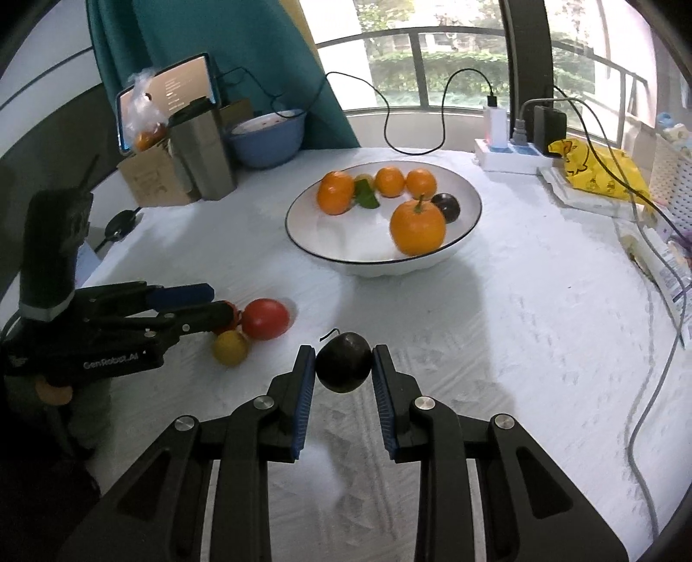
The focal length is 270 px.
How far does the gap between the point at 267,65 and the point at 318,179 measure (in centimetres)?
30.4

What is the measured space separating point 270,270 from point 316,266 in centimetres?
4.4

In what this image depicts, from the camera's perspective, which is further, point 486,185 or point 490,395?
point 486,185

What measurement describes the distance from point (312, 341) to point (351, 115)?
79.37 inches

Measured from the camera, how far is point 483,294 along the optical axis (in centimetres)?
16.9

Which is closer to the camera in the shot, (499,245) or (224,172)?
(499,245)

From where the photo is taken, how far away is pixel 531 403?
0.11 metres

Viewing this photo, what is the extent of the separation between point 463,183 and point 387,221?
8.6 cm

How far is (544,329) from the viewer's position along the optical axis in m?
0.14

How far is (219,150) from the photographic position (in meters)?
0.34

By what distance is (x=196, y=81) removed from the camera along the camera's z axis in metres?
0.38

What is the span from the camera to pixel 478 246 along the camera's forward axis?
20.2cm

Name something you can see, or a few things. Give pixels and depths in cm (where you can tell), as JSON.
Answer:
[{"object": "white tablecloth", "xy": [519, 346], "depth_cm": 13.6}, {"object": "dark plum", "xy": [344, 368], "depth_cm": 10.9}, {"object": "plate", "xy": [303, 242]}]

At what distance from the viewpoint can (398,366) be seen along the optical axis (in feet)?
0.49

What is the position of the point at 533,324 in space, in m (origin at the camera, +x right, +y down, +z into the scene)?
(0.126, 0.028, 0.142)

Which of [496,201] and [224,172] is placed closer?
[496,201]

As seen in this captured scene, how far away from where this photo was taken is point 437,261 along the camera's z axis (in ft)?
0.60

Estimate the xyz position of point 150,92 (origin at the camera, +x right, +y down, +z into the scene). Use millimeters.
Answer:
(-418, -414, 352)
